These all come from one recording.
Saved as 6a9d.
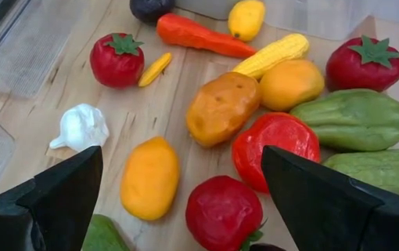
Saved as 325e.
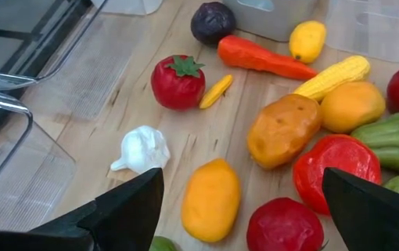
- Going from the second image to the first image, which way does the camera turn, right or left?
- Right.
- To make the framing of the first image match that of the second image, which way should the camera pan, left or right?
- Left.
